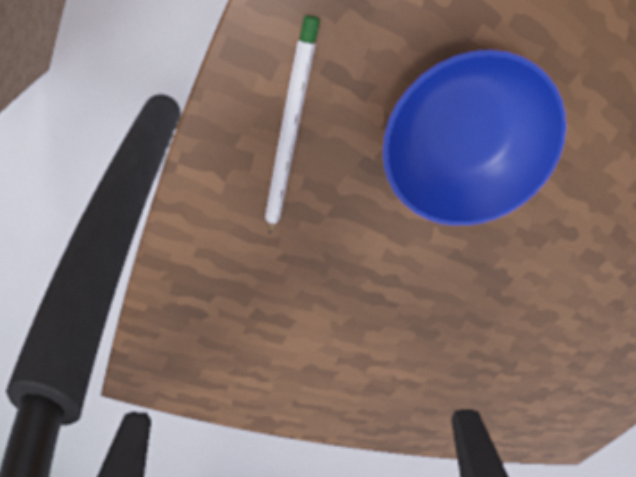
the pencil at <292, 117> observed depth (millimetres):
269
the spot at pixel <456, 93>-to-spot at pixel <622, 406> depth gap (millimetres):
312
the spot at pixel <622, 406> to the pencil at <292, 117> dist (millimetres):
655
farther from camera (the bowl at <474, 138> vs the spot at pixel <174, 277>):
spot at pixel <174, 277>
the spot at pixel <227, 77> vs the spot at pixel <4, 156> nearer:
spot at pixel <227, 77>
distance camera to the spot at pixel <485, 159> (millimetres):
301
